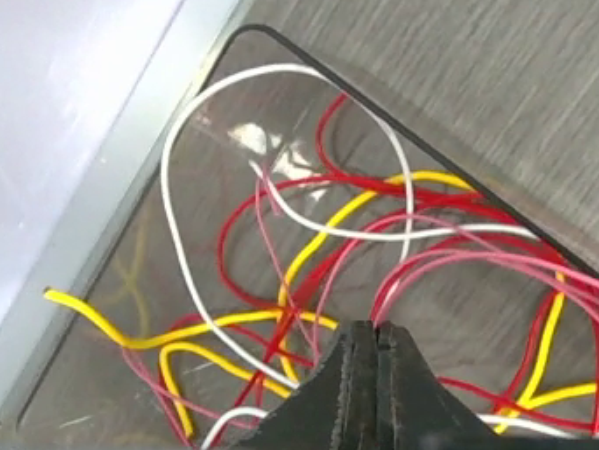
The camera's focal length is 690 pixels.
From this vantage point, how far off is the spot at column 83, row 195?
about 308 millimeters
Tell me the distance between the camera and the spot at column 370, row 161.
about 232 millimeters
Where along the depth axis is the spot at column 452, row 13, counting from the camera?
about 218 millimeters
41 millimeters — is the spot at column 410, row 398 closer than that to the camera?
nope
